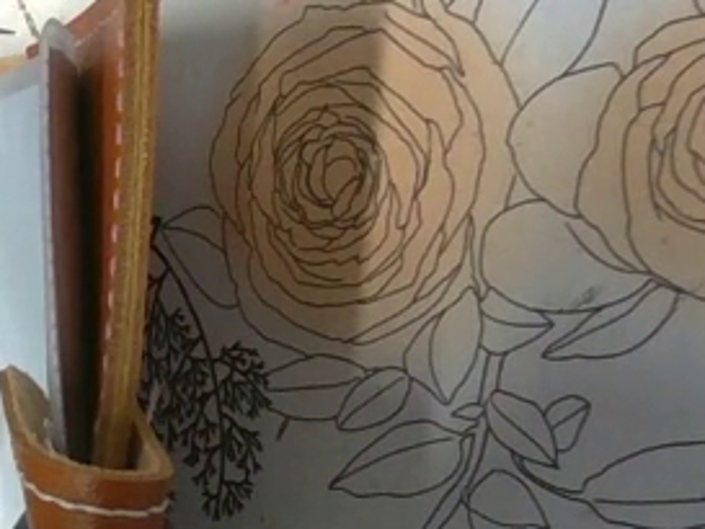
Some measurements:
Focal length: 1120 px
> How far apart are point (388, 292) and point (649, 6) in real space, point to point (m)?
0.038 metres
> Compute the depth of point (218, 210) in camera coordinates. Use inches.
5.6 inches
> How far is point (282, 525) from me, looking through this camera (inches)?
5.4 inches
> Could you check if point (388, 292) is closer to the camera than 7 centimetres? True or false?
false
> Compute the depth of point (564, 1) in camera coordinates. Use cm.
11.8 centimetres
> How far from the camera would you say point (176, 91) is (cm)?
14.5 centimetres
